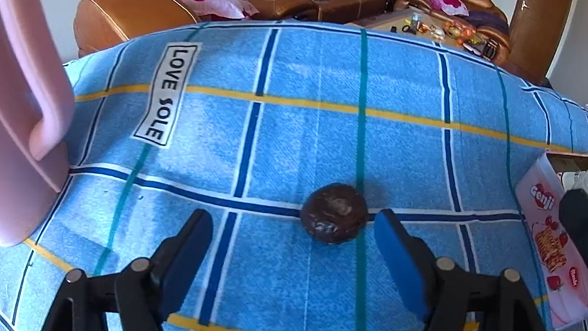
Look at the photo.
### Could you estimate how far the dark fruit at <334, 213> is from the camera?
The depth is 12.9 centimetres.

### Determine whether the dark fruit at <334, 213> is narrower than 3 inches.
yes

